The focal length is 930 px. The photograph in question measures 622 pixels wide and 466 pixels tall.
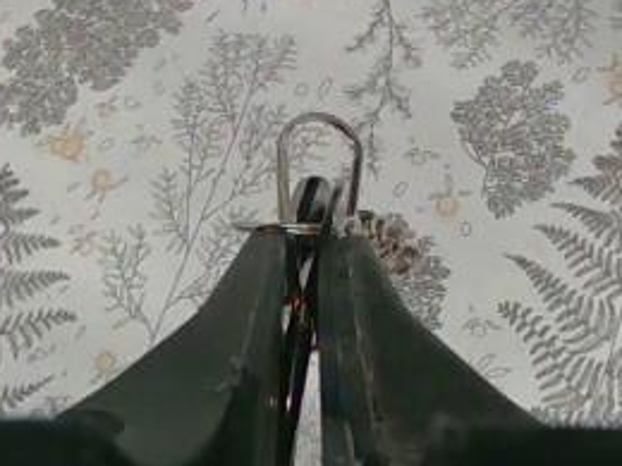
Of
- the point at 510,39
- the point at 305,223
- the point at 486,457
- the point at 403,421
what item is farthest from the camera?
the point at 510,39

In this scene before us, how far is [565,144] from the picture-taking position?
0.416 meters

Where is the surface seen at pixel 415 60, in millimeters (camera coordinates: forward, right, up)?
(440, 50, 83)

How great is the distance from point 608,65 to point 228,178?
0.185 metres

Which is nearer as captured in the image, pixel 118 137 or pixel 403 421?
pixel 403 421

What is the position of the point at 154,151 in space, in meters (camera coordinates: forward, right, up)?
(0.453, -0.076, 0.040)

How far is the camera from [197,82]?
45.8 centimetres

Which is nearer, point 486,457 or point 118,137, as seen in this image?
point 486,457

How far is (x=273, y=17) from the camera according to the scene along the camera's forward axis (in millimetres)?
459

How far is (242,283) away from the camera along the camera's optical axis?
0.380ft

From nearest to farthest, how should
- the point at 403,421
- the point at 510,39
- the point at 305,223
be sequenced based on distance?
1. the point at 403,421
2. the point at 305,223
3. the point at 510,39

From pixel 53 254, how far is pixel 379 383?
15.16 inches

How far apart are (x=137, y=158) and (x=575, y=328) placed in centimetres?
21.8

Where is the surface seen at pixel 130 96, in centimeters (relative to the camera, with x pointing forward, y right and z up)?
(46.3, -9.0, 6.9)

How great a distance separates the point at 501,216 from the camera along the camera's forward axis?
1.358ft

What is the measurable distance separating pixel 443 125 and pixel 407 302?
0.084 metres

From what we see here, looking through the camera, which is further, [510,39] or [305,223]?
[510,39]

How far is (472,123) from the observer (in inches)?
16.82

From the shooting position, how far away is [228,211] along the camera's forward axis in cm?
43.8

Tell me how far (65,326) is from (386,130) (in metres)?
0.175

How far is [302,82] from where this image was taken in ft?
1.468

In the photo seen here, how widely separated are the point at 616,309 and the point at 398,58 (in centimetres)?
15.2

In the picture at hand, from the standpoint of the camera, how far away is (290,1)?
46.0 centimetres
